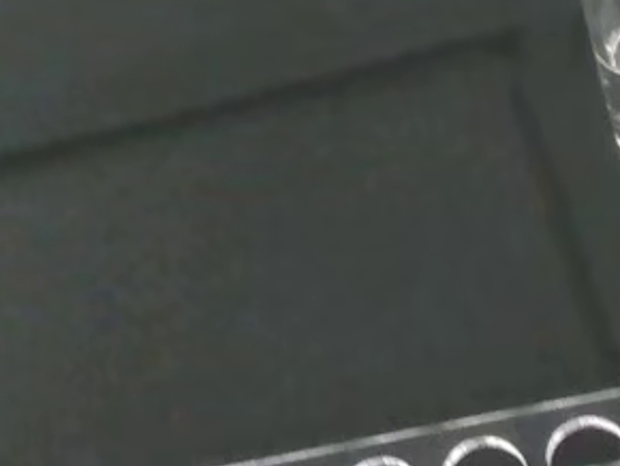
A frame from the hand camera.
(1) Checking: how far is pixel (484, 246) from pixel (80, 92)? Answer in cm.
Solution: 16.4 cm
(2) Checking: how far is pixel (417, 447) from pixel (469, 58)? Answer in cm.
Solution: 14.8 cm
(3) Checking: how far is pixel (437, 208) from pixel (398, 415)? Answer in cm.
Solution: 7.4 cm
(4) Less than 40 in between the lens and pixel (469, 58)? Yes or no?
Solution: yes
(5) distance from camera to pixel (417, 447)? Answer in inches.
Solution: 13.7 in
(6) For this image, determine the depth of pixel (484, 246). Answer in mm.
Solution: 391 mm
